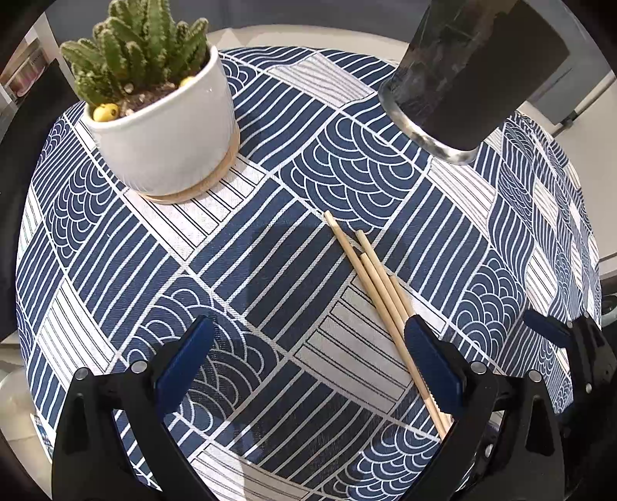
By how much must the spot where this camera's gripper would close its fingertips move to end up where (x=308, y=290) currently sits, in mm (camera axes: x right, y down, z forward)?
(1, -15, -14)

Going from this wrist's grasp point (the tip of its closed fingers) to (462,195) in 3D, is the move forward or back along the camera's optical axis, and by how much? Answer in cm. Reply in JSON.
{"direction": "forward", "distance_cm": 2.3}

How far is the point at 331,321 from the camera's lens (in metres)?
0.114

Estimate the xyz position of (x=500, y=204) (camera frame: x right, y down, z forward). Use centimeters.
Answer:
(17.7, -4.2, 16.2)

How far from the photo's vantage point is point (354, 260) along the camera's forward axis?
0.405 ft

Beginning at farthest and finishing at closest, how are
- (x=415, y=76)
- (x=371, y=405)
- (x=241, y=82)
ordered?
(x=241, y=82) → (x=415, y=76) → (x=371, y=405)

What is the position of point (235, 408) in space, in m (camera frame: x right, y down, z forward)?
(-0.036, 0.079, 0.095)

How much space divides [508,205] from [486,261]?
8.4 centimetres

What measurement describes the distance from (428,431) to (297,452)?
0.082 metres

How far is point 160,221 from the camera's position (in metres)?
0.115

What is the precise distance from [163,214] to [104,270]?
5.2 centimetres

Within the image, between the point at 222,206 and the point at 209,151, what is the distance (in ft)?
0.103

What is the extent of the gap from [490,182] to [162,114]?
0.815 feet

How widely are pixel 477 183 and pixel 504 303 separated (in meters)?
0.104

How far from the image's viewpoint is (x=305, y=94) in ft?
0.500

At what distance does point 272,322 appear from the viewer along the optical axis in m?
0.110

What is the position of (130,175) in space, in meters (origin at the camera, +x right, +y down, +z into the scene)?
(-0.074, -0.031, 0.075)

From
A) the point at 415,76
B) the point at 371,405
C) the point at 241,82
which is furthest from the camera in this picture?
the point at 241,82

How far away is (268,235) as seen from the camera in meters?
0.122

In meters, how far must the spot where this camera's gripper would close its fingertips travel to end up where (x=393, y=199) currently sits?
0.086

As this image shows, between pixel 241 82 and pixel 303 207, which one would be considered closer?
pixel 303 207

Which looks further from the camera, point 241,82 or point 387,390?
point 241,82

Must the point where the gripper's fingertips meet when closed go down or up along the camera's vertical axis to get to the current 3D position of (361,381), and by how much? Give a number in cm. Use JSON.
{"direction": "down", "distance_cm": 3.3}

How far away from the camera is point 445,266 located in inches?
5.24

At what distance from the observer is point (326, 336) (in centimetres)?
11.2

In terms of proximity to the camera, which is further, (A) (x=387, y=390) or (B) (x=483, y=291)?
(B) (x=483, y=291)

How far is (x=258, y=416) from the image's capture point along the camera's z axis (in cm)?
9.5
